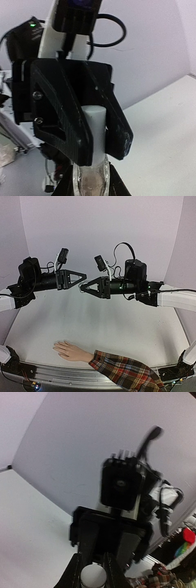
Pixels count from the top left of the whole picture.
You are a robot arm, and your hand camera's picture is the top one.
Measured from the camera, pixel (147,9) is 0.54 m away.
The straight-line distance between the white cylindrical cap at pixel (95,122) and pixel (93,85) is 0.03 m.
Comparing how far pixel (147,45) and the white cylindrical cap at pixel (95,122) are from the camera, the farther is pixel (147,45).
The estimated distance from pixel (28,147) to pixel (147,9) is 0.97 m.
